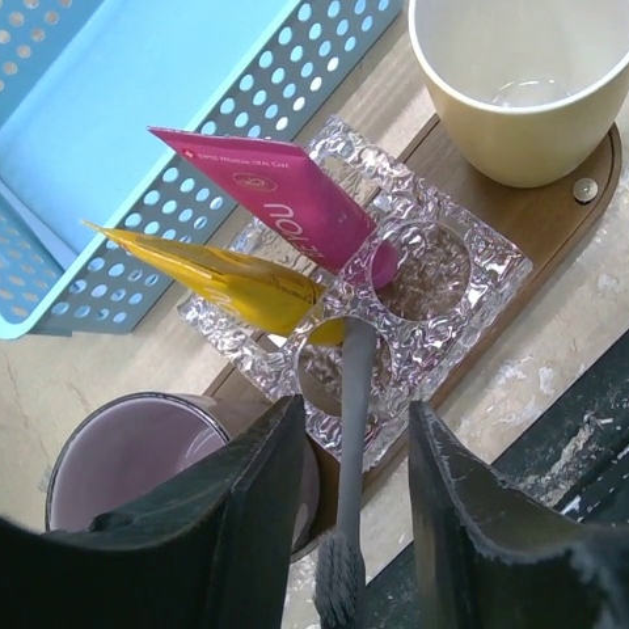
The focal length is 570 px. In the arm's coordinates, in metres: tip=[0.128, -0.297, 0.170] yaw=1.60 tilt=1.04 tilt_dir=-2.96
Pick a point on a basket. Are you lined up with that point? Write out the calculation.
Basket: at (30, 81)
Where the gripper would land if lowered straight down: (404, 414)
Offset right in the image ≈ -0.289 m
Offset up in the image ≈ 0.233 m
Image right, in the arm's axes = (cos(yaw), sin(yaw)) = (cos(1.60), sin(1.60)) = (-0.029, 1.000)
Image up, in the arm's axes = (-sin(yaw), cos(yaw)) = (-1.000, -0.029)
Move = offset right × image right + offset up × image up = -0.289 × (-0.029, 1.000) + 0.233 × (-1.000, -0.029) = (-0.225, -0.296) m
Target = tip + move = (0.128, -0.297) + (-0.225, -0.296) = (-0.097, -0.593) m
Length of the move = √((-0.225)² + (-0.296)²) = 0.372 m
Lined up (within 0.02 m)? 0.372 ≥ 0.02, so no
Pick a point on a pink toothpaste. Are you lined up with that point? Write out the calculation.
Pink toothpaste: at (266, 171)
Where the gripper would land if lowered straight down: (404, 414)
Offset right in the image ≈ -0.025 m
Offset up in the image ≈ 0.066 m
Image right, in the arm's axes = (cos(yaw), sin(yaw)) = (cos(1.60), sin(1.60)) = (-0.029, 1.000)
Image up, in the arm's axes = (-sin(yaw), cos(yaw)) = (-1.000, -0.029)
Move = offset right × image right + offset up × image up = -0.025 × (-0.029, 1.000) + 0.066 × (-1.000, -0.029) = (-0.065, -0.027) m
Target = tip + move = (0.128, -0.297) + (-0.065, -0.027) = (0.063, -0.324) m
Length of the move = √((-0.065)² + (-0.027)²) = 0.070 m
Lined up (within 0.02 m)? 0.070 ≥ 0.02, so no
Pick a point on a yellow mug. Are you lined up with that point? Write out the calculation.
Yellow mug: at (528, 62)
Where the gripper would land if lowered straight down: (404, 414)
Offset right in the image ≈ 0.050 m
Offset up in the image ≈ 0.163 m
Image right, in the arm's axes = (cos(yaw), sin(yaw)) = (cos(1.60), sin(1.60)) = (-0.029, 1.000)
Image up, in the arm's axes = (-sin(yaw), cos(yaw)) = (-1.000, -0.029)
Move = offset right × image right + offset up × image up = 0.050 × (-0.029, 1.000) + 0.163 × (-1.000, -0.029) = (-0.164, 0.045) m
Target = tip + move = (0.128, -0.297) + (-0.164, 0.045) = (-0.036, -0.252) m
Length of the move = √((-0.164)² + 0.045²) = 0.170 m
Lined up (within 0.02 m)? 0.170 ≥ 0.02, so no
